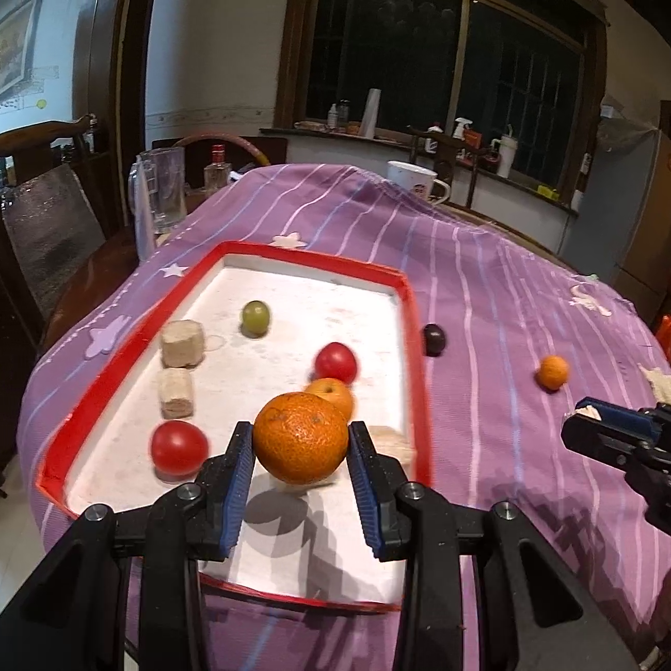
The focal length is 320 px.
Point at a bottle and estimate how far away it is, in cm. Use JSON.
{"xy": [217, 172], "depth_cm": 58.3}
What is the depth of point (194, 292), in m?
0.286
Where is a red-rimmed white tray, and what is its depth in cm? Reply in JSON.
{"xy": [415, 351], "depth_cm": 22.8}
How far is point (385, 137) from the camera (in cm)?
138.4
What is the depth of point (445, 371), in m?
0.248
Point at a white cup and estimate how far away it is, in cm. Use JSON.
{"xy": [414, 178], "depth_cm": 52.4}
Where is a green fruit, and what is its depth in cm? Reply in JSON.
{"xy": [256, 318], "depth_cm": 24.9}
